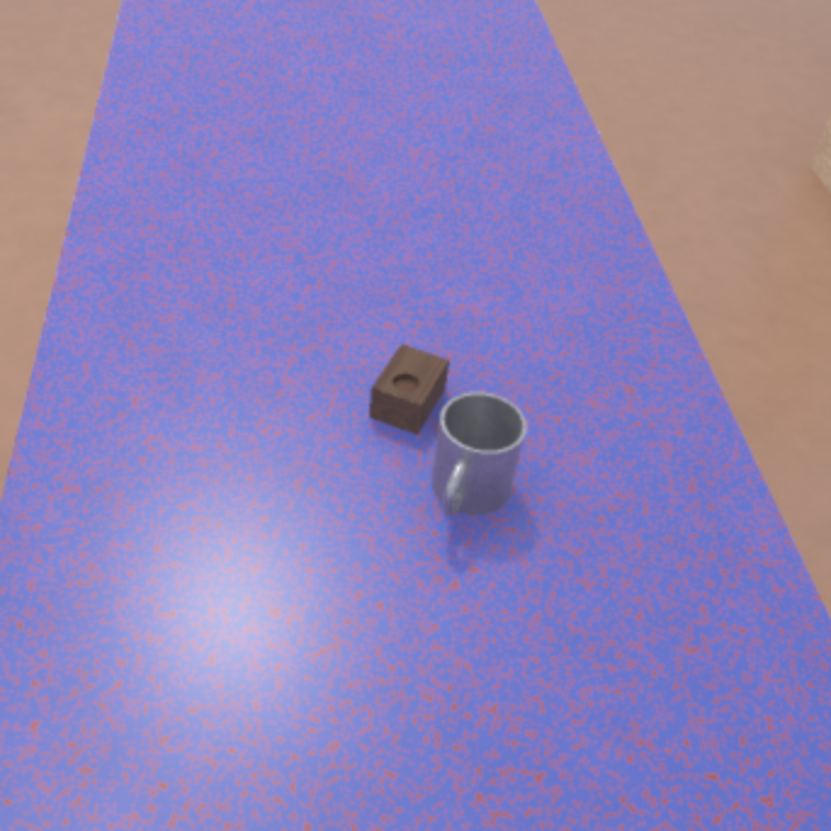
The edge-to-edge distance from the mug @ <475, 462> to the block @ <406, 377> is 0.040 meters.
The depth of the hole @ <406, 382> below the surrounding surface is 0.008 meters.
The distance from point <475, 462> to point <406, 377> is 0.154 meters.
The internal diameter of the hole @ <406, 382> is 0.026 meters.
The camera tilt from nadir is 46 deg.
